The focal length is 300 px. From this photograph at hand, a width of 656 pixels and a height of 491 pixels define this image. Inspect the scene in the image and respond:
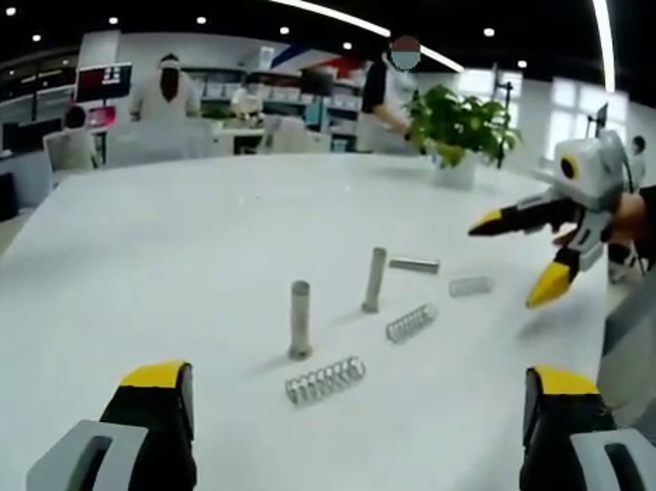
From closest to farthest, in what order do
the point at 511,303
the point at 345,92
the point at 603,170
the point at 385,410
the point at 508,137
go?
the point at 385,410
the point at 603,170
the point at 511,303
the point at 508,137
the point at 345,92

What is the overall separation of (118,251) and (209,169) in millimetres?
595

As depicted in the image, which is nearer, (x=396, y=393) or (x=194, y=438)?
(x=194, y=438)

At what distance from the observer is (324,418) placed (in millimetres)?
155

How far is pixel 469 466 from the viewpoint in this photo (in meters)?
0.117

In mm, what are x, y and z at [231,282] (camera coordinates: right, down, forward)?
(-97, 37, 288)

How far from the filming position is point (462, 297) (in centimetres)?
28.6

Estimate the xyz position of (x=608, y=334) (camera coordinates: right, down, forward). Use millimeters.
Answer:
(327, 115, 224)

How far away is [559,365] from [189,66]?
552.0 cm

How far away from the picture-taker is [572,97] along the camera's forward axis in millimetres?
3204

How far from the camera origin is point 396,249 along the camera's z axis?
389mm

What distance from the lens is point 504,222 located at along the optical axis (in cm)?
30.7

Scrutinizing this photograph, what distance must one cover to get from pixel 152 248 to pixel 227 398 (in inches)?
9.98

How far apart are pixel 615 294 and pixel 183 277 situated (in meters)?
2.834

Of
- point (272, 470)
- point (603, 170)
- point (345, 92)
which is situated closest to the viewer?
point (272, 470)

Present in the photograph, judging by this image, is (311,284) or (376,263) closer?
(376,263)

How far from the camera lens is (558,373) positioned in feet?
0.247

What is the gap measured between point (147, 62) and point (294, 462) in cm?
549.6

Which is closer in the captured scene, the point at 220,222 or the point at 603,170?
the point at 603,170

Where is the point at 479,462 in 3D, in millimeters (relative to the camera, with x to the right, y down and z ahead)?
(79, 125, 118)

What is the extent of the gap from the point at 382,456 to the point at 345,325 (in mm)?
121

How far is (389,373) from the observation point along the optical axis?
191 millimetres

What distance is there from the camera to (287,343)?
215 millimetres
